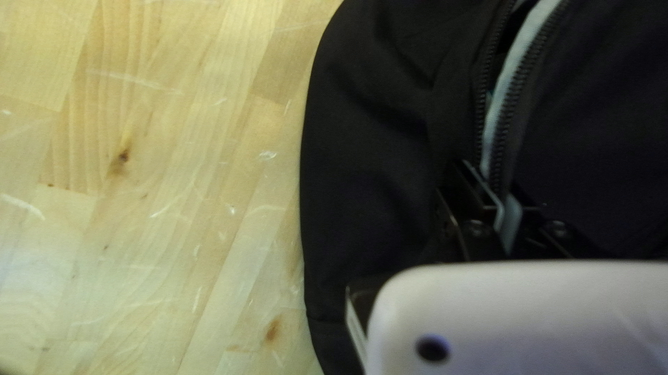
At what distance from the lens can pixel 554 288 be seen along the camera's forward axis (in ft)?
0.265

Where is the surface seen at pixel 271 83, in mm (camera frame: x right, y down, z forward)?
(-35, -63, 231)

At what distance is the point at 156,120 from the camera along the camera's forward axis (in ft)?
0.686

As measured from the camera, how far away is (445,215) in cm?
13.6

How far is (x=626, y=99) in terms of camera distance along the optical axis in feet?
0.572

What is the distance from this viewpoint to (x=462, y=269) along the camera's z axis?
9.1cm

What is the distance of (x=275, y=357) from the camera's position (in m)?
0.304

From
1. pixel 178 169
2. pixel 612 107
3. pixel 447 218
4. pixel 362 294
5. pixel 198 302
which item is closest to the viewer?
pixel 362 294

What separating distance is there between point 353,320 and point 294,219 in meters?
0.175

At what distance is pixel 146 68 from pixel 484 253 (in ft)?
0.624

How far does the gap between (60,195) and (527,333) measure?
227 millimetres

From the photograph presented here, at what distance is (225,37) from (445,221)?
162 millimetres

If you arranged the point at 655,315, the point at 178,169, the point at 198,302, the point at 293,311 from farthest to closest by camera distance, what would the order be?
the point at 293,311 → the point at 198,302 → the point at 178,169 → the point at 655,315

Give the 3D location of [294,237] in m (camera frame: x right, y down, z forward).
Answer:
(-0.024, 0.042, 0.275)

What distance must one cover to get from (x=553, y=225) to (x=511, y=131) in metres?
0.037

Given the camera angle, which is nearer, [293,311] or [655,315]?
[655,315]

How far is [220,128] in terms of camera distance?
0.226m

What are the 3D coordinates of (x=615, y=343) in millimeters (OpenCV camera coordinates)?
(51, 28, 64)

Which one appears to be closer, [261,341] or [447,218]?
[447,218]

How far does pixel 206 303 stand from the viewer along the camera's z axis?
259mm

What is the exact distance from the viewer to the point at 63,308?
0.219m

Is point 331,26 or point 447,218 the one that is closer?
point 447,218

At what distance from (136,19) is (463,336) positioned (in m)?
0.208
